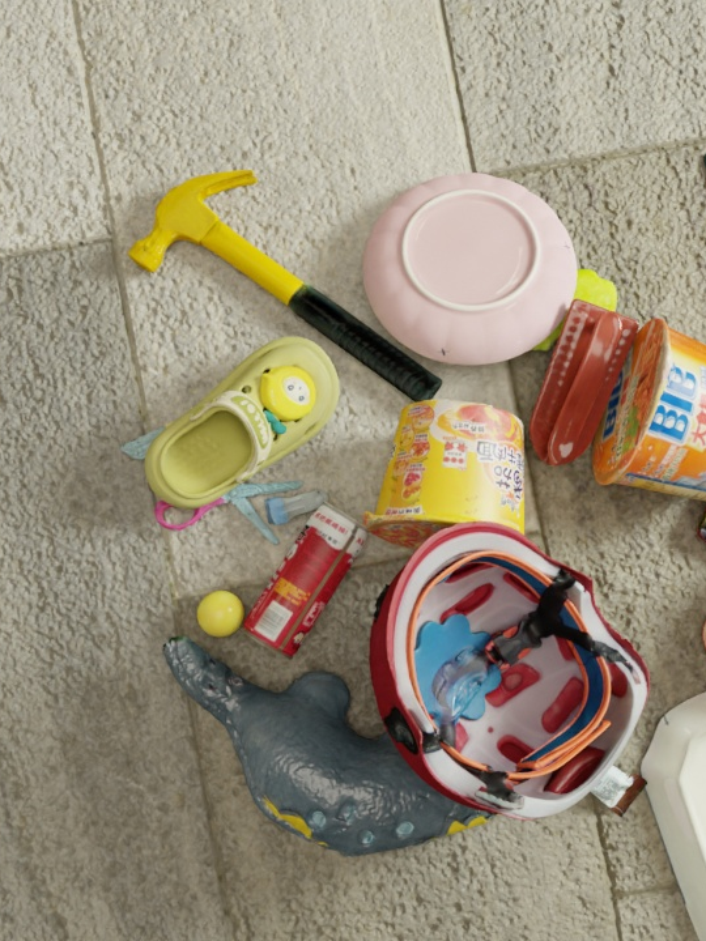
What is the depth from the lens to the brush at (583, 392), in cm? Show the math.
Opposite edges: (607, 310), (549, 465)
Real size parallel to the image plane ≈ 14.5 cm
Apparent size = √((607 - 549)² + (465 - 310)²) = 165 px
Focal length ≈ 1200 px
Depth = focal length · real size / apparent size = 1200 · 14.5 / 165 = 105.5 cm
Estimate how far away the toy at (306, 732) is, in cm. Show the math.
Opposite edges: (178, 637), (405, 847)
Real size parallel to the image plane ≈ 26.3 cm
Apparent size = √((405 - 178)² + (847 - 637)²) = 309 px
Depth = focal length · real size / apparent size = 1200 · 26.3 / 309 = 102.1 cm
